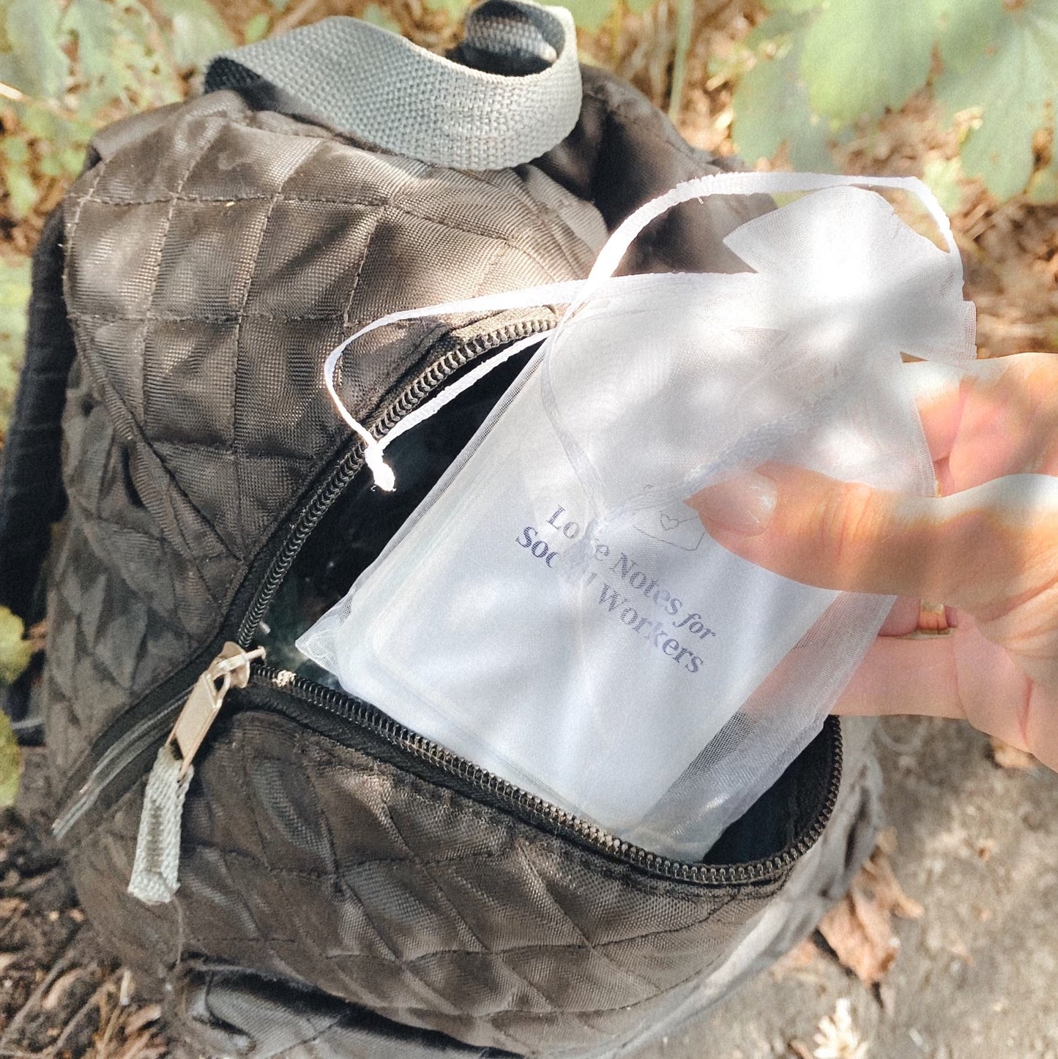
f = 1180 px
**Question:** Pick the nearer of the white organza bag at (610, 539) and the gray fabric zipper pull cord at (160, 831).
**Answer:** the white organza bag

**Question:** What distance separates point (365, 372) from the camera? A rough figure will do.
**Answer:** 21 centimeters

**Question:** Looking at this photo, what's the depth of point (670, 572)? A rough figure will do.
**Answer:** 21 centimeters

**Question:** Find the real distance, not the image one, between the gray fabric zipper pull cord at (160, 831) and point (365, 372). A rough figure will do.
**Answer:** 10 centimeters

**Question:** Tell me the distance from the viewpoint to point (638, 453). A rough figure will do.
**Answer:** 20 centimeters

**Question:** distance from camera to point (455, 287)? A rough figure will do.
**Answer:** 22 centimeters

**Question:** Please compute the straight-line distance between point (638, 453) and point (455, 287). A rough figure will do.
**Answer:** 5 centimeters

